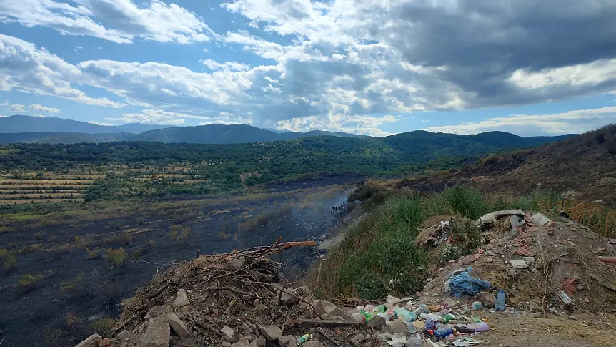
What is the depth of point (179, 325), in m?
3.287
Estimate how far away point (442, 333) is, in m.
4.121
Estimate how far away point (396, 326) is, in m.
4.160
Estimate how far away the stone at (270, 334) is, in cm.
358.6
